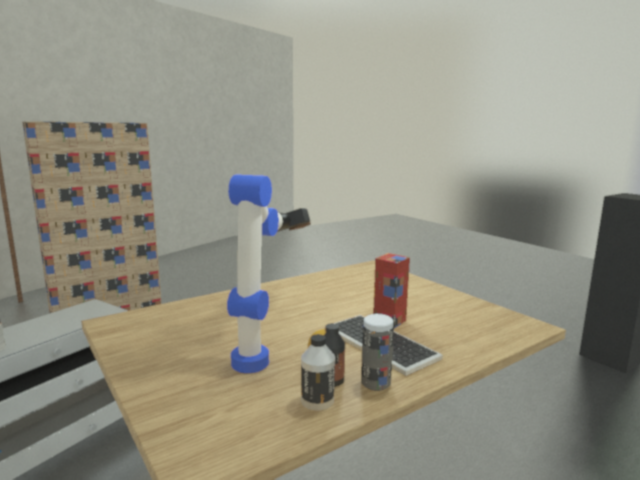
(1) Hey, which is nearer the camera, the box at (391, 287) or the bottle at (317, 375)?
Solution: The bottle
(2) Are the camera and point (312, 372) separated by more than 700 mm?
Solution: Yes
(3) For point (246, 289) and point (130, 443), which is farther from the camera?
Solution: Point (130, 443)
(4) Estimate how far from the lens the jar at (377, 352) is. I need it in millimetres.
Solution: About 962 mm
(5) Quick one: depth of point (350, 342)? I need it in millimetres.
Solution: About 1195 mm
